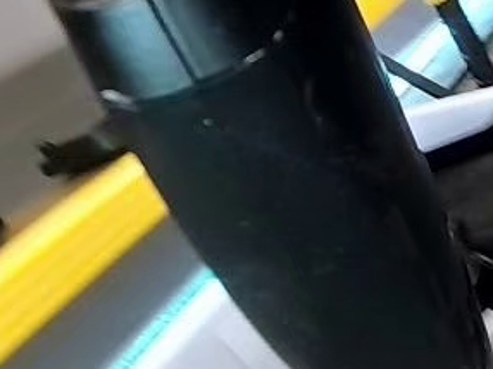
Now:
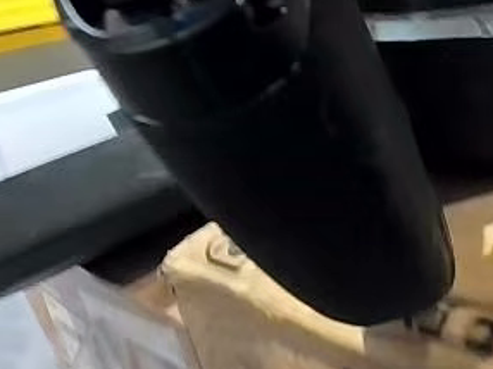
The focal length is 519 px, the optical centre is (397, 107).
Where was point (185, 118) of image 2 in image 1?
on the gripper
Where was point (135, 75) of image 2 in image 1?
on the gripper
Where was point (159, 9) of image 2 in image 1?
on the gripper
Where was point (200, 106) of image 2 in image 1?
on the gripper
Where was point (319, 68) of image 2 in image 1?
on the gripper
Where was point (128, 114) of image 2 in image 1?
on the gripper
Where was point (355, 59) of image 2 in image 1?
on the gripper
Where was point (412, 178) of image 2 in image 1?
on the gripper
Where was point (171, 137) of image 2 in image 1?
on the gripper
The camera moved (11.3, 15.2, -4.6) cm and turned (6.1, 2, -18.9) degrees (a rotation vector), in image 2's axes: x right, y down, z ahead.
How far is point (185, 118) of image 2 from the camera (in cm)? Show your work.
Match in image 1: it moves with the camera, so can't triangulate
Depth ≈ 5.7 cm
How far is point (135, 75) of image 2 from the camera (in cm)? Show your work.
Match in image 1: it moves with the camera, so can't triangulate
Depth ≈ 5.5 cm
